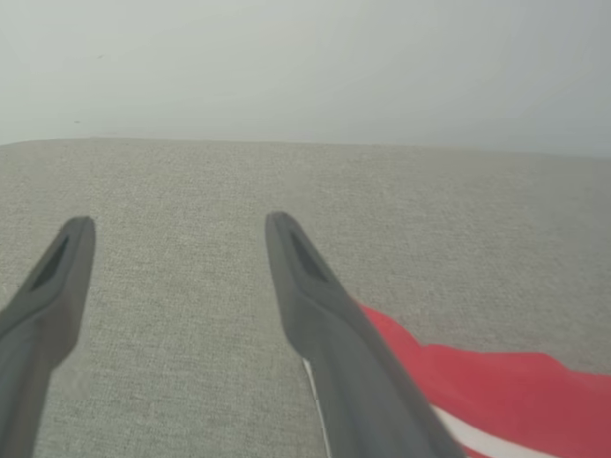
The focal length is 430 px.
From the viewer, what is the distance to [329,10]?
57.8 centimetres

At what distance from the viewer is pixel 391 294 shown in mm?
281

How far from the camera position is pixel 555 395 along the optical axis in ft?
0.751

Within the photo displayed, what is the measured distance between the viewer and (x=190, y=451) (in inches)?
7.62

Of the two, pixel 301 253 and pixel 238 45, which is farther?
pixel 238 45

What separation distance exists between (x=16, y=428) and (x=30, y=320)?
0.70 inches

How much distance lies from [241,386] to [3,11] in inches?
27.23

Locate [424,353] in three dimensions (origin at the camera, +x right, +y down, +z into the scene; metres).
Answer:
(0.060, 0.064, 0.249)

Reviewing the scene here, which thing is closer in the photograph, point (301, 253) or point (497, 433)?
point (301, 253)

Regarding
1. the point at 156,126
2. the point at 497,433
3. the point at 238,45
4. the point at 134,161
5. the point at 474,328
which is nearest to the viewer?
the point at 497,433

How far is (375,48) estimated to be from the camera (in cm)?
60.9

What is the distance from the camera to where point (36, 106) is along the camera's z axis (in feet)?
2.162

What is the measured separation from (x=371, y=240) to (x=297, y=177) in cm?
10.3

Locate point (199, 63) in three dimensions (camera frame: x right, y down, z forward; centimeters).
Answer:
(-15.5, -25.1, 61.9)

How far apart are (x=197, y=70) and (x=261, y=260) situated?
442 millimetres

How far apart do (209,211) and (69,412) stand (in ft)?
0.594

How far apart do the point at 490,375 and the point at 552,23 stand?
0.535 meters

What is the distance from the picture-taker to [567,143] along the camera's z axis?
0.691m

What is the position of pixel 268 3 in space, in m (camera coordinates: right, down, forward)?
(-0.047, -0.310, 0.570)

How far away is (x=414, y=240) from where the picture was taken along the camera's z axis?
325 millimetres

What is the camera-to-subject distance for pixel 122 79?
2.069 feet

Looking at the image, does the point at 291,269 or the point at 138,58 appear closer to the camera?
the point at 291,269

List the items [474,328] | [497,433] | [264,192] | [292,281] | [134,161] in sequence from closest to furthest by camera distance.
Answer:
[292,281], [497,433], [474,328], [264,192], [134,161]
